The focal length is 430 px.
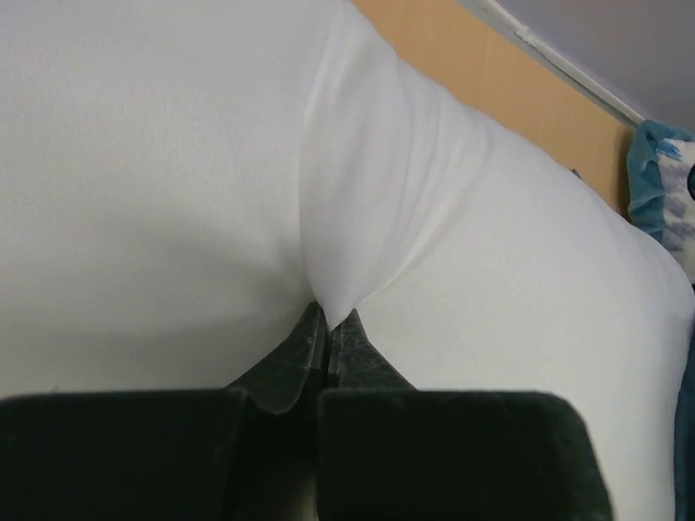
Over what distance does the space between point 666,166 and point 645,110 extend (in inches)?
4.31

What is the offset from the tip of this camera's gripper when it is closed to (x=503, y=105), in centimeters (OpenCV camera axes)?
(16.9, -18.8, 30.1)

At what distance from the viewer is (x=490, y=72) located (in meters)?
0.442

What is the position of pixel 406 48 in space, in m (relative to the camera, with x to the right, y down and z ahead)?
(0.052, -0.201, 0.388)

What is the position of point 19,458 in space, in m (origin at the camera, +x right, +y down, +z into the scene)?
(-0.025, 0.014, 0.031)

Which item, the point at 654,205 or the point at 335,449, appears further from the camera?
the point at 654,205

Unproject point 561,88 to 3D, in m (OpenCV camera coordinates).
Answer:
(0.252, -0.213, 0.502)

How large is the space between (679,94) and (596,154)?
13.9 centimetres

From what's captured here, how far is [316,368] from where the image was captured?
0.300 ft

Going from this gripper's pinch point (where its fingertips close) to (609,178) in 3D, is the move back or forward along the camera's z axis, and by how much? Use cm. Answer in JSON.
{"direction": "forward", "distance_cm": 39.9}

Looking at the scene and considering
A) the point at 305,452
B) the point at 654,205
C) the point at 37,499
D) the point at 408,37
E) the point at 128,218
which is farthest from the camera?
the point at 654,205

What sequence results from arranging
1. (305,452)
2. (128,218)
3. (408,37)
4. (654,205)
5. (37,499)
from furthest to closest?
(654,205) > (408,37) > (128,218) > (305,452) > (37,499)

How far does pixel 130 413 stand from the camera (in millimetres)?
33

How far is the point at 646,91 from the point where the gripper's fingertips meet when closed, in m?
0.615

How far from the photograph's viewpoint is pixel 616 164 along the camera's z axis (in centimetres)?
55.7

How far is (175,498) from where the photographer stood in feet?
0.097

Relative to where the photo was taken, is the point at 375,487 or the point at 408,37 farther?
the point at 408,37

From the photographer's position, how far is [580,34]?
477 millimetres

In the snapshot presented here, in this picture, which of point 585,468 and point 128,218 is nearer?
point 585,468

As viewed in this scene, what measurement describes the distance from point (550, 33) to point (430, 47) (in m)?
0.184

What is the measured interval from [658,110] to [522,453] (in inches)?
28.49

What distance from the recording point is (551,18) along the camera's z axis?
464mm

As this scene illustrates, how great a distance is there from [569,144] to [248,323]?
49.0cm

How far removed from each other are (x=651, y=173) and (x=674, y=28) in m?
0.161

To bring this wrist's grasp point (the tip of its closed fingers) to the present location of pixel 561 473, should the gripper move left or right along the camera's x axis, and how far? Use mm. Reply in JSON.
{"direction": "right", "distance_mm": 21}

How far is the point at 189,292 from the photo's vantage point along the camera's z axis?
0.505ft

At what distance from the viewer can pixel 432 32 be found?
1.327 feet
